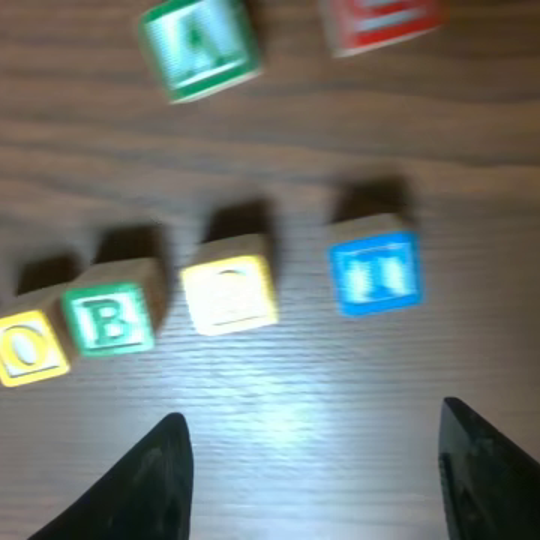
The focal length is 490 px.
How far across, left or right, is the cube near (227, 282) from the jaws? Reply in plain English.
Answer:
Close to 2.9 cm left.
To aim the TCP right at the green block near (197, 39), is that up or down in the image? Reply in plain English.
Answer:
Shift up, then it points at the green block near (197, 39).
Figure out whether the green block near (197, 39) lies left or right of the hand. Reply in plain English.
Answer:
Left.
how much do we shift the wrist sideways to center the fingers on the blue block near (374, 261)
Reply in plain English.
Answer:
About 2.7 cm right, I think.
how far ahead along the gripper direction is the cube near (227, 282)
Reply in plain English.
Answer:
Roughly 9.5 cm.
How far is the green block near (197, 39) in front of your fingers, counting only the gripper's forward direction? Reply in plain English.
Answer:
Approximately 10.3 cm.
